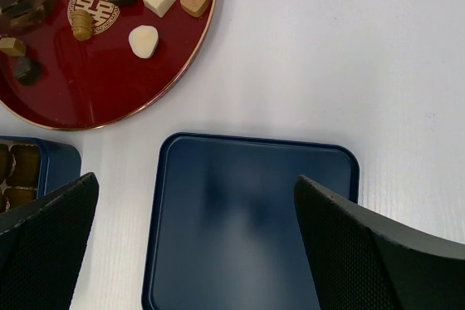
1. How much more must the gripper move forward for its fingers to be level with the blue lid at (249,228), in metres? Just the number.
0.054
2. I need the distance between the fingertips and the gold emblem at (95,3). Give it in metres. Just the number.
0.314
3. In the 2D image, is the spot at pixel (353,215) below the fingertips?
yes
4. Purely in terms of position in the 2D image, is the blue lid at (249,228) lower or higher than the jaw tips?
lower
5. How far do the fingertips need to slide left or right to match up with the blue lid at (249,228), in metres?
0.049 to the right
